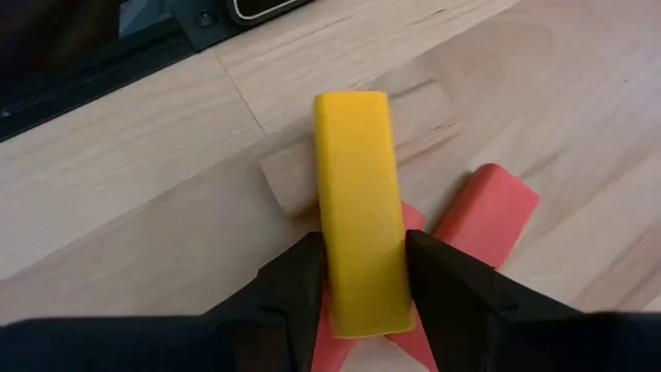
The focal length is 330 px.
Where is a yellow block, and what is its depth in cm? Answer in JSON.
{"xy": [356, 217], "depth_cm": 9.7}
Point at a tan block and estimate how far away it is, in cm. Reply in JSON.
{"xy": [294, 171], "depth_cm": 11.0}
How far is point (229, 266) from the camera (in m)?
0.116
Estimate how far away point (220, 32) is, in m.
0.129
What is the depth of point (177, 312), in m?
0.110
